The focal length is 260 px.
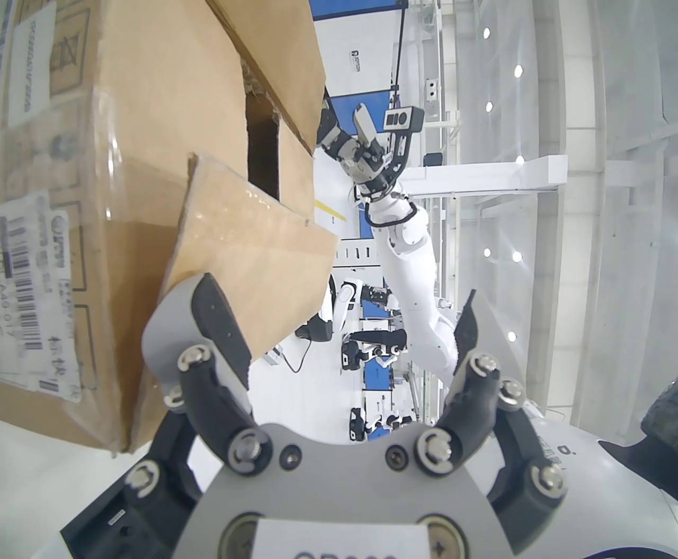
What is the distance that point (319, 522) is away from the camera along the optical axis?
4.9 cm

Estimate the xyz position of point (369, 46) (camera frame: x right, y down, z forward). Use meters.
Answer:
(0.249, -2.528, 2.620)

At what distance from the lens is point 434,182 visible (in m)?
4.784

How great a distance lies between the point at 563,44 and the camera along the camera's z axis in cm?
369.4

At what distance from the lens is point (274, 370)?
2.034 metres

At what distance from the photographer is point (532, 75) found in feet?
13.570

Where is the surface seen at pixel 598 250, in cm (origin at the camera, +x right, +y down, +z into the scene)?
(440.2, -50.0, 414.7)

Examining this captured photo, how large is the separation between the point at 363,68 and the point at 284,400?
12.357ft

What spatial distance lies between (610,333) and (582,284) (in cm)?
93.3

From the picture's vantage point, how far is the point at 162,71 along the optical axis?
109 mm

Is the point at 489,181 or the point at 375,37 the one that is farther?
the point at 489,181

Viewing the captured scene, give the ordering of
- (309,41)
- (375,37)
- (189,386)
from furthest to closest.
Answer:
(375,37) → (309,41) → (189,386)

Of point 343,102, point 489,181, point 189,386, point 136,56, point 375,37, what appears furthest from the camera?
point 489,181

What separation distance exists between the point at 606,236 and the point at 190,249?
600.5 cm

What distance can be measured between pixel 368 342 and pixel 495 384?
4368 millimetres

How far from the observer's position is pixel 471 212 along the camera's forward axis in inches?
229.93

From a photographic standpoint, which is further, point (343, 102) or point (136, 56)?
point (343, 102)

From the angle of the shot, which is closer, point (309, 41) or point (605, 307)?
point (309, 41)

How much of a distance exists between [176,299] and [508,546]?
0.376 ft

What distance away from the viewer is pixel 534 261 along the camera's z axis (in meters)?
4.941

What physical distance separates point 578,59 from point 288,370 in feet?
21.285

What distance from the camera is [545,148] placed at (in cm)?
446.9

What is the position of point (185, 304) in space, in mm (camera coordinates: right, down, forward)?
(-58, 9, 90)
